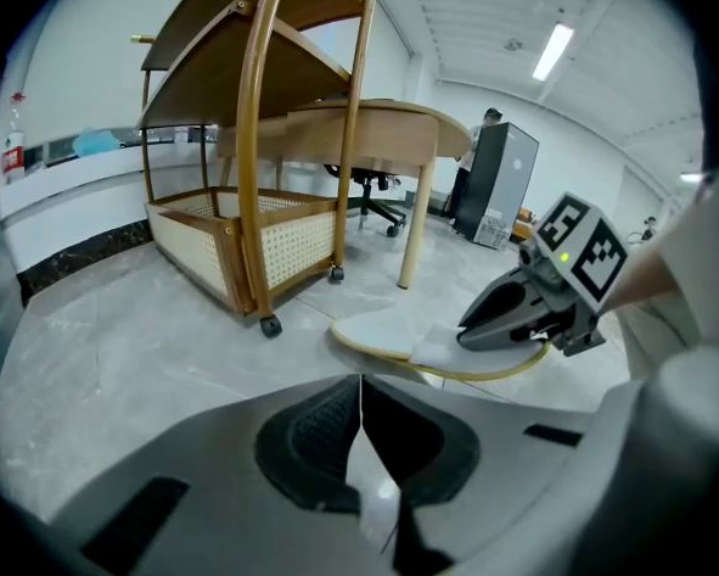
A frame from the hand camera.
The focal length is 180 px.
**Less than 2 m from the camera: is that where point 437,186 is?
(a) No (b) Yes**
a

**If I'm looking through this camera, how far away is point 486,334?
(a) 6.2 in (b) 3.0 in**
a

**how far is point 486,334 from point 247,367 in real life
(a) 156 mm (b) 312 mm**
b

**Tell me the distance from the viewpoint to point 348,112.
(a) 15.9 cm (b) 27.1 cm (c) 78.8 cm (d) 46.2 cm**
b

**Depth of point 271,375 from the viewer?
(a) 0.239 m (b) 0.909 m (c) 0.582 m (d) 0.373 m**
a

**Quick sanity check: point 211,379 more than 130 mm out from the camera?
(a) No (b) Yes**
b

